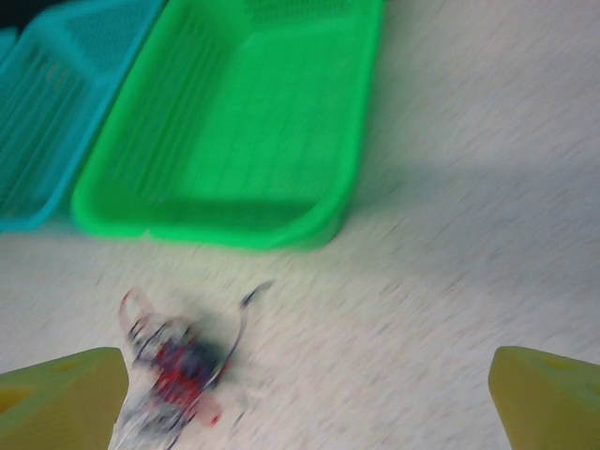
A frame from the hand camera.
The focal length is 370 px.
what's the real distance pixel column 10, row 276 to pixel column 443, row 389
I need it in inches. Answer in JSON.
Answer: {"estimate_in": 20.3}
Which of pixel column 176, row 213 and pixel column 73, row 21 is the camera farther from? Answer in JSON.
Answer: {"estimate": "pixel column 73, row 21"}
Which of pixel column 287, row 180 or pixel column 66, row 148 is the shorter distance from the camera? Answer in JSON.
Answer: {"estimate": "pixel column 287, row 180"}
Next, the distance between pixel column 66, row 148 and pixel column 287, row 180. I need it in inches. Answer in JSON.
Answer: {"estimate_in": 14.9}
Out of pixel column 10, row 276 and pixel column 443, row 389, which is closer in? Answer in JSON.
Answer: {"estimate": "pixel column 443, row 389"}
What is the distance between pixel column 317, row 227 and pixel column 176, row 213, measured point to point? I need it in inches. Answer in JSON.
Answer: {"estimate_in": 8.9}
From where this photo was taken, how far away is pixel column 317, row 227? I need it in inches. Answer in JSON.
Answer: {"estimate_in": 9.2}
